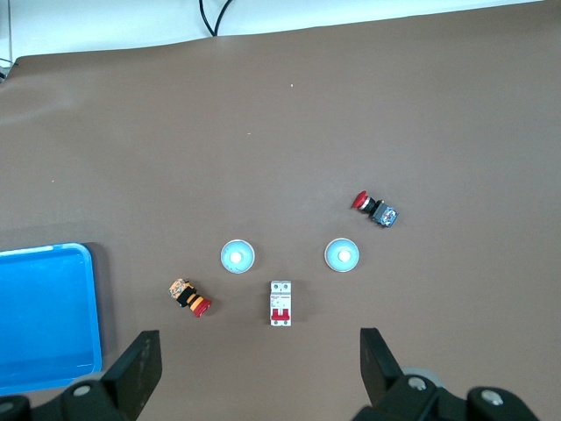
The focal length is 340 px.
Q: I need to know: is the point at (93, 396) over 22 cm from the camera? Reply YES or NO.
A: NO.
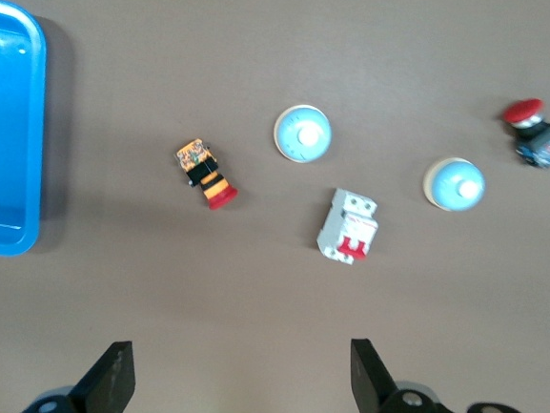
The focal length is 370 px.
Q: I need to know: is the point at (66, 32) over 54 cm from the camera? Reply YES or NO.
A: NO.
